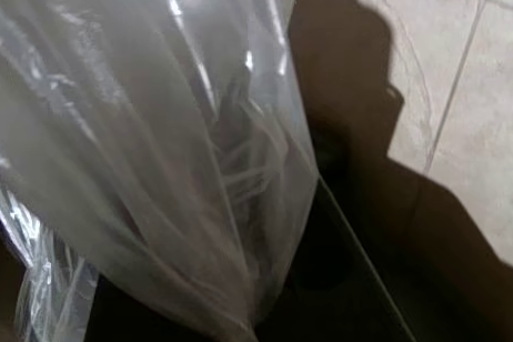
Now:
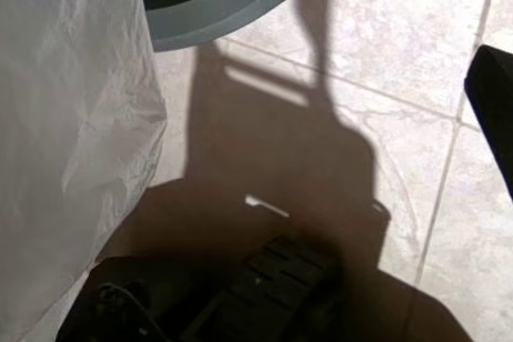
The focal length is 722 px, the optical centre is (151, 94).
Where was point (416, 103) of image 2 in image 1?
out of view
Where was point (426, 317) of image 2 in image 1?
[434, 206]
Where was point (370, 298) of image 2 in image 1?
[376, 186]
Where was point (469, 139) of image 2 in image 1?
[494, 16]
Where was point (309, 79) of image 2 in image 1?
out of view
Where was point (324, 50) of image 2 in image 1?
out of view
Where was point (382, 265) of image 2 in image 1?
[392, 153]
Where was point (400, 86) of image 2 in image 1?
out of view
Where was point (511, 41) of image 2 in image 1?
out of view
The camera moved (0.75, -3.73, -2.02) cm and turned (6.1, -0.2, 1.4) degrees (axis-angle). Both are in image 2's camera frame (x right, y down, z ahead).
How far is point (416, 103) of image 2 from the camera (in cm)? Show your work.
In image 1: out of view, so can't triangulate
Depth by eye ~ 50.5 cm
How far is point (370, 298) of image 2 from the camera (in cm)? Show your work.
In image 1: (376, 186)
Lens distortion: small
Corrected for the turn = (376, 186) rotated by (-6.1, 0.2, -1.4) degrees = (386, 260)
Shift in y = 260 - 298 = -38 px
Pixels from centre = 260 - 94 = 166 px
Depth = (focal length * move down - pixels from centre * move ahead) / shift = (722 * (-3.73) - 166 * (-2.02)) / (-38) = (-2693.06 - (-335.32)) / (-38) = -2357.74 / (-38) = 62.0 cm
